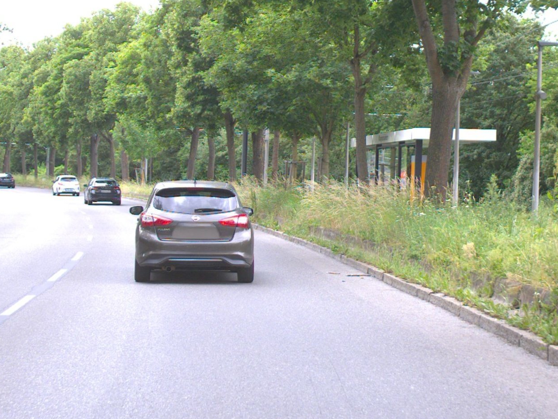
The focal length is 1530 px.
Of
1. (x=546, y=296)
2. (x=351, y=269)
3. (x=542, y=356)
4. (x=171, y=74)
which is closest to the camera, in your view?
(x=542, y=356)

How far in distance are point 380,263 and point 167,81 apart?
51.0m

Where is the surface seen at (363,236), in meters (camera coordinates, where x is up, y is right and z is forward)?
(-0.56, 1.74, 31.54)

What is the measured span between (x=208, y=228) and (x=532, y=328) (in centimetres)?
787

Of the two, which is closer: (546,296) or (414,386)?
(414,386)

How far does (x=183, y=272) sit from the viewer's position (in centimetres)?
2171

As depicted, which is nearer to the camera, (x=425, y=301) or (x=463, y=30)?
(x=425, y=301)

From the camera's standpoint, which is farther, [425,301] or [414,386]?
[425,301]

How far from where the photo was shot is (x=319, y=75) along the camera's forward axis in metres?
44.3

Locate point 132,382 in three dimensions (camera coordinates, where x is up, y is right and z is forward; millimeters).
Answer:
(-1300, -1112, 11599)

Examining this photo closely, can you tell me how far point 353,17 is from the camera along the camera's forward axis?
31992 mm

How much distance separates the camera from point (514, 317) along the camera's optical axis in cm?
1565

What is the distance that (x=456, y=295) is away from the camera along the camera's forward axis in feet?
62.1

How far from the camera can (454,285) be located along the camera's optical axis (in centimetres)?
1912

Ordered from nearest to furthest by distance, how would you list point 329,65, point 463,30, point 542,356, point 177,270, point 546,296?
1. point 542,356
2. point 546,296
3. point 177,270
4. point 463,30
5. point 329,65

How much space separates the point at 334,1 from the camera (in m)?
29.5

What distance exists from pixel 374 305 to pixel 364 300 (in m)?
0.85

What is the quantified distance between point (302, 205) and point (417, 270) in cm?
2111

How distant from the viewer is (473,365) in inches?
507

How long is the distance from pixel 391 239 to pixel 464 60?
4045 millimetres

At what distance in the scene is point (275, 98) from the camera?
45.9 meters

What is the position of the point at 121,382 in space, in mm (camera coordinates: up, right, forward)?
(-1294, -1187, 11533)

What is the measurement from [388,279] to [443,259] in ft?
11.8
